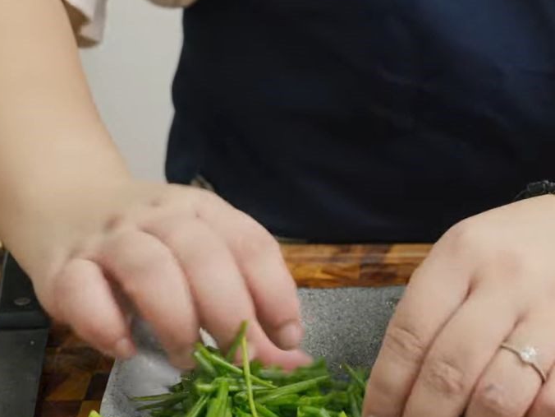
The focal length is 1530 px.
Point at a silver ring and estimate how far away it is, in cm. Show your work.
Pixel: (526, 357)
Edges: (502, 342), (545, 373)
Apparent span = sqrt((545 - 502)^2 + (373 - 342)^2) = 53 px
True span ≈ 2.0 cm
Distance = focal length * true span / apparent span = 1530 * 2.0 / 53 = 57.7 cm
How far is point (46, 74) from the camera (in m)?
0.690
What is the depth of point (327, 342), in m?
0.708
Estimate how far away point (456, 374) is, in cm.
57.8
